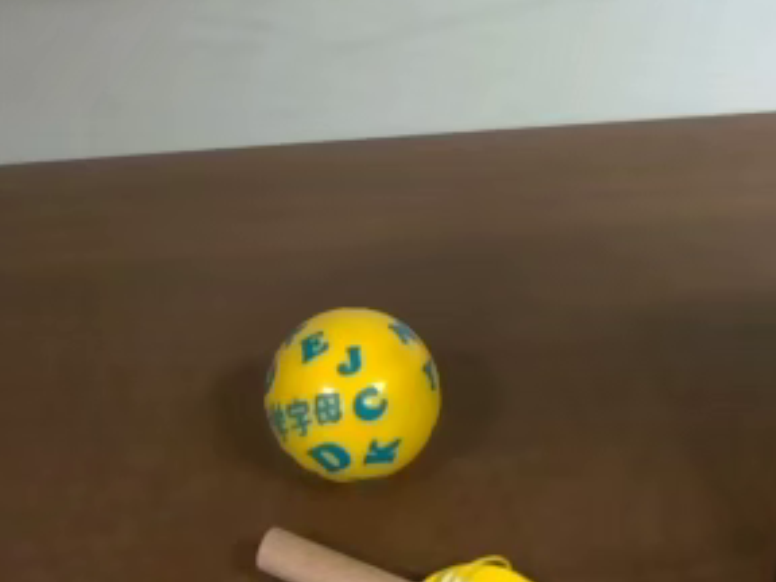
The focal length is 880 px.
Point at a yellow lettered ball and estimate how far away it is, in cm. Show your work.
Pixel: (351, 383)
Endpoints: (351, 308), (351, 480)
Size in pixels = 480 − 308 = 172 px
Actual size ≈ 6.2 cm
Depth = focal length × actual size / size in pixels = 880 × 6.2 / 172 = 31.7 cm
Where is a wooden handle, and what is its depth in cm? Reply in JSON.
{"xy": [297, 561], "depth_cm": 28.7}
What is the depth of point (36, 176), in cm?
60.7
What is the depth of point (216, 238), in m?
0.514
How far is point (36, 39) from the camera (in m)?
0.587
